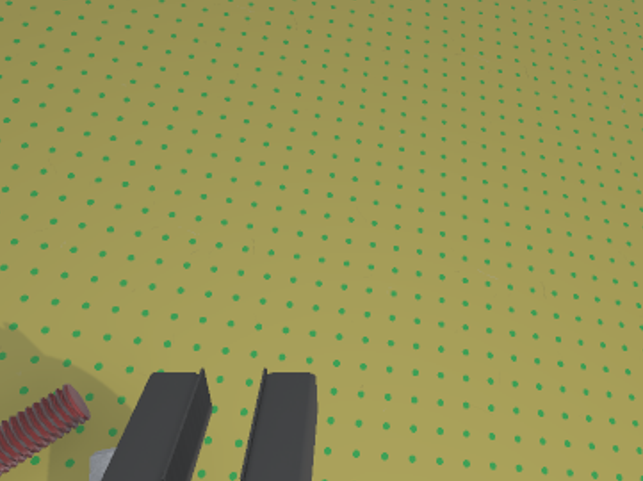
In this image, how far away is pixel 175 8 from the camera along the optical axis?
359 millimetres

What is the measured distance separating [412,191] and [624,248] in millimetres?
148

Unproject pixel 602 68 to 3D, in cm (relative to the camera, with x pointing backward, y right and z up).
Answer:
(-38.8, 22.6, 13.9)

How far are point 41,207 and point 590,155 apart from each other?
0.353 meters

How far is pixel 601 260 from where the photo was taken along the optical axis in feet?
1.027

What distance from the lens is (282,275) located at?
0.286 m

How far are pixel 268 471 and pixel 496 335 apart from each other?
0.693 feet

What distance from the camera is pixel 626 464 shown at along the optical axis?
10.29 inches

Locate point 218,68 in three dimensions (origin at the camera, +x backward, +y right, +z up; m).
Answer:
(-0.342, -0.067, 0.114)

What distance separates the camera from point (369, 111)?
342 mm

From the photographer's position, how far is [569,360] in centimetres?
28.3

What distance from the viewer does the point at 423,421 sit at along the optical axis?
0.261 meters

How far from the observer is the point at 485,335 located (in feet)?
0.931

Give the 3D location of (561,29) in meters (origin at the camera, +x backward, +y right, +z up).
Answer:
(-0.401, 0.198, 0.174)

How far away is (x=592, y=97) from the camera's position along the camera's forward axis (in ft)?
1.224

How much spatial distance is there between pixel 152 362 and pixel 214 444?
0.168ft
